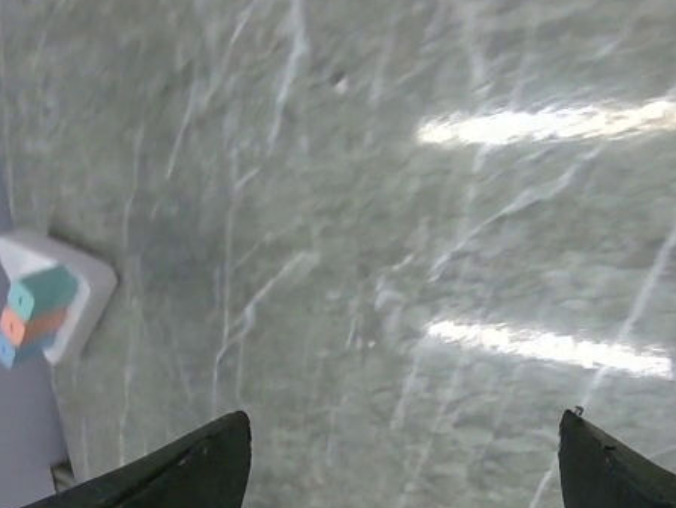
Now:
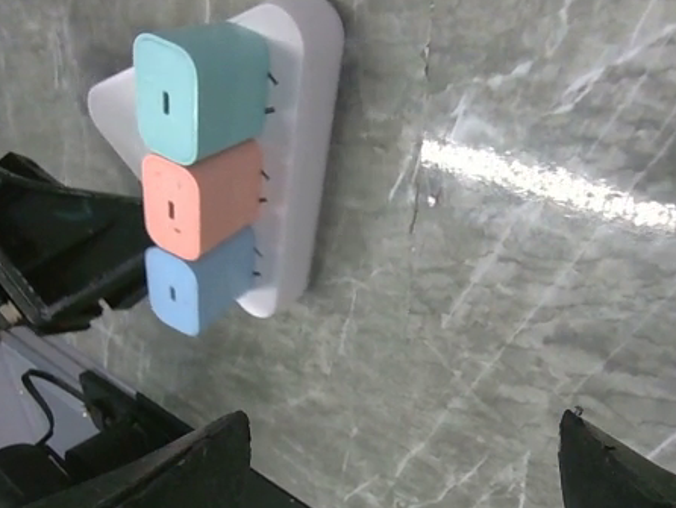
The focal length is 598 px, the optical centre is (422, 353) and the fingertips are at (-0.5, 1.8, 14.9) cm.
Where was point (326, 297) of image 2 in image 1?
[315, 424]
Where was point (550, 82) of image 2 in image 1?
[424, 264]
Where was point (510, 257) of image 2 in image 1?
[422, 372]
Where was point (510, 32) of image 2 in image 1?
[397, 241]
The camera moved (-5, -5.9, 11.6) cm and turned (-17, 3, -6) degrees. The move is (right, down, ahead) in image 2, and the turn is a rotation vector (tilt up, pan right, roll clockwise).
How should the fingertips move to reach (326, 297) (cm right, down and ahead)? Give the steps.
In image 1: (315, 424)
Lens distortion: small
Without the rotation = (315, 424) rotated by (17, -3, 6) degrees = (283, 232)
Parallax in y = 232 - 297 = -65 px
Pixels from centre = 232 - 353 = -121 px
Depth = (focal length * move down - pixels from centre * move ahead) / parallax = (598 * (-5.9) - (-121) * 11.6) / (-65) = (-3528.2 - (-1403.6)) / (-65) = -2124.6 / (-65) = 32.7 cm
Right of the camera = (x - centre x) * depth / focal length = (326 - 422) * 32.7 / 598 = -5.2 cm
Down from the camera = (y - centre y) * depth / focal length = (297 - 353) * 32.7 / 598 = -3.1 cm
From the fingertips = (right, down, depth) - fingertips = (-5.2, -3.1, 32.7) - (-0.5, 1.8, 14.9) = (-4.7, -4.9, 17.8) cm
Between the fingers? no
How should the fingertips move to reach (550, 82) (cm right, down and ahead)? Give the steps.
In image 1: (424, 264)
Lens distortion: small
Without the rotation = (424, 264) rotated by (17, -3, 6) degrees = (411, 67)
Parallax in x = 411 - 550 = -139 px
Pixels from centre = 411 - 422 = -11 px
Depth = (focal length * move right - pixels from centre * move ahead) / parallax = (598 * (-5) - (-11) * 11.6) / (-139) = (-2990 - (-127.6)) / (-139) = -2862.4 / (-139) = 20.6 cm
Right of the camera = (x - centre x) * depth / focal length = (550 - 422) * 20.6 / 598 = 4.4 cm
Down from the camera = (y - centre y) * depth / focal length = (82 - 353) * 20.6 / 598 = -9.3 cm
From the fingertips = (right, down, depth) - fingertips = (4.4, -9.3, 20.6) - (-0.5, 1.8, 14.9) = (4.9, -11.1, 5.7) cm
Between the fingers? no
